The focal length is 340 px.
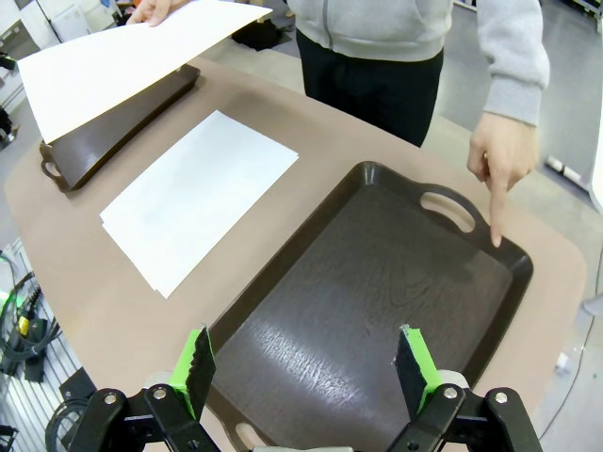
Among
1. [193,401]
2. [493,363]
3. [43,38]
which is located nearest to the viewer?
[193,401]

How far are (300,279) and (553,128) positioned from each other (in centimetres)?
201.6

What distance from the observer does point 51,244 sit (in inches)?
20.94

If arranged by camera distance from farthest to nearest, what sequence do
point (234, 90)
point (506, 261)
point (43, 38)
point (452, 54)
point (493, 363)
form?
point (43, 38), point (452, 54), point (234, 90), point (506, 261), point (493, 363)

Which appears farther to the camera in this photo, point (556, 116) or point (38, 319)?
point (556, 116)

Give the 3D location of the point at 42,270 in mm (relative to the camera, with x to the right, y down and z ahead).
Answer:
(-490, 66, 507)

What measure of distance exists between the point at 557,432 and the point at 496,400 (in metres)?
1.38

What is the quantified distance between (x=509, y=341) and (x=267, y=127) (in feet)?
1.66

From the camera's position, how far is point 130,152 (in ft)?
1.99

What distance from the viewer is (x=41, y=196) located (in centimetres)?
60.2

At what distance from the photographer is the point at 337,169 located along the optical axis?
51.1 centimetres

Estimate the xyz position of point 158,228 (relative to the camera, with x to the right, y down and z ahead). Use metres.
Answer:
(-0.228, -0.012, 0.507)

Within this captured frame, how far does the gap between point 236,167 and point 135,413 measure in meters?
0.49

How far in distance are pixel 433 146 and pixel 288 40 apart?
1.44 metres

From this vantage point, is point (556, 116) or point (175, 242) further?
point (556, 116)

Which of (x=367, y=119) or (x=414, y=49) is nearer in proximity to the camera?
(x=414, y=49)

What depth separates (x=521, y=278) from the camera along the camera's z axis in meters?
0.38

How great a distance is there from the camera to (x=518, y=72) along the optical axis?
29.6 centimetres

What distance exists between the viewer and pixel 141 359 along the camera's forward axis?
412mm

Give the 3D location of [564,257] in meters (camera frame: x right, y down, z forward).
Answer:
(0.386, 0.032, 0.395)

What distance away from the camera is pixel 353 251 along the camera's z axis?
44.0cm

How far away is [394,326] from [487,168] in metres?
0.22

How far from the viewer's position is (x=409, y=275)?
41.5cm
